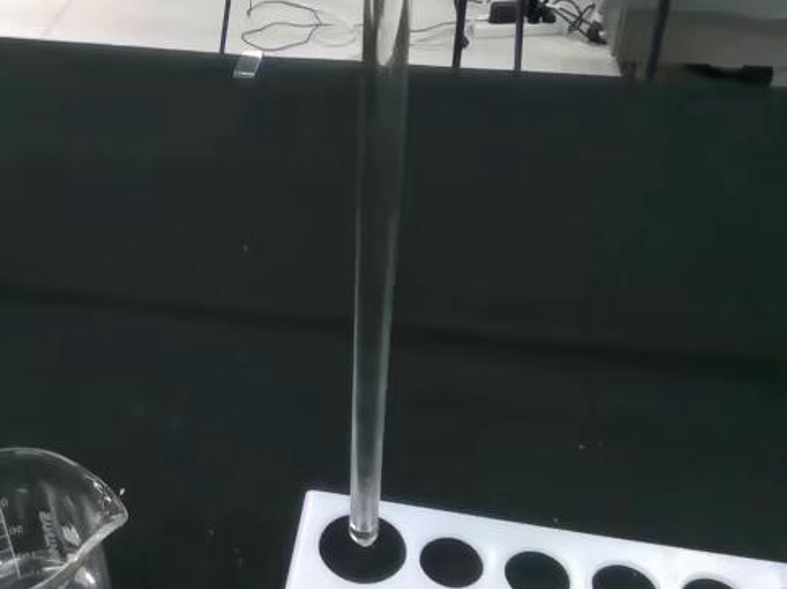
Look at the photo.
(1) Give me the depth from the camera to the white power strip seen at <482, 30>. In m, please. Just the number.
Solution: 2.489
